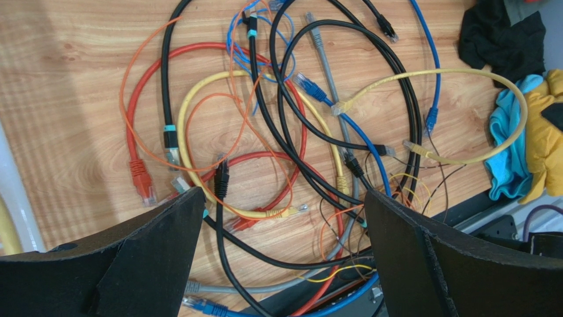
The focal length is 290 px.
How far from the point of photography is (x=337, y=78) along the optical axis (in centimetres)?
35.9

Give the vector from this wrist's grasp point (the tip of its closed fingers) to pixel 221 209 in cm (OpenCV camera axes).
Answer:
(-5.9, 2.6, 11.6)

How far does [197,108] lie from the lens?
0.285 meters

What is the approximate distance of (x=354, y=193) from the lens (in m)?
0.347

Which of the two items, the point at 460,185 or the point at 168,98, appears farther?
the point at 460,185

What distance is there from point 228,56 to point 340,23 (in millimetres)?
149

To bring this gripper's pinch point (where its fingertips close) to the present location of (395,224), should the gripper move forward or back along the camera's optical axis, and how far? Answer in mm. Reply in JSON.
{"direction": "back", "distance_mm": 41}

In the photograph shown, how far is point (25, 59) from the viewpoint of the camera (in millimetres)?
232

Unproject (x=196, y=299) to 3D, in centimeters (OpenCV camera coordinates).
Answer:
(-8.3, 12.8, 26.3)

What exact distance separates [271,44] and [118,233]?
261mm

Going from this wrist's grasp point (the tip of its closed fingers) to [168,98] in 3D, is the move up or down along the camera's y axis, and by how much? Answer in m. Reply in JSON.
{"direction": "up", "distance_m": 0.077}

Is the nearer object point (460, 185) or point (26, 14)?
point (26, 14)

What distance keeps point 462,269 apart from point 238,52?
0.954 ft

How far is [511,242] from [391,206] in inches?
15.07

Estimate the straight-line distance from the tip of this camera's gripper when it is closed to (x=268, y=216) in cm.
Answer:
13.2

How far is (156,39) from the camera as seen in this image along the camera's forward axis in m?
0.275

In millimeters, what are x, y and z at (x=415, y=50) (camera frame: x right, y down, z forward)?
(194, -164, 422)

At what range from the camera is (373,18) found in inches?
15.51

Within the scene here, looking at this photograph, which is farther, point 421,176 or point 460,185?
point 460,185

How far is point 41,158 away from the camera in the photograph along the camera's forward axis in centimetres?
23.1

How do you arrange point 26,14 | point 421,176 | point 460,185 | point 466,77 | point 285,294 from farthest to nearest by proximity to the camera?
point 466,77, point 460,185, point 421,176, point 285,294, point 26,14

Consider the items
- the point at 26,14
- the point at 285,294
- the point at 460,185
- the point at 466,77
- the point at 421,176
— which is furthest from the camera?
the point at 466,77

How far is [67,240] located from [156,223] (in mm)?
199

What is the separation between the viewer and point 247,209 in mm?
298

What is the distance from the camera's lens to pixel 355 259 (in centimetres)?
32.6

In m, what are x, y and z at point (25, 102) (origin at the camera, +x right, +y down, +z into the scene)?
(-0.211, -0.048, 0.230)

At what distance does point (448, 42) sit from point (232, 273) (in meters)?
0.471
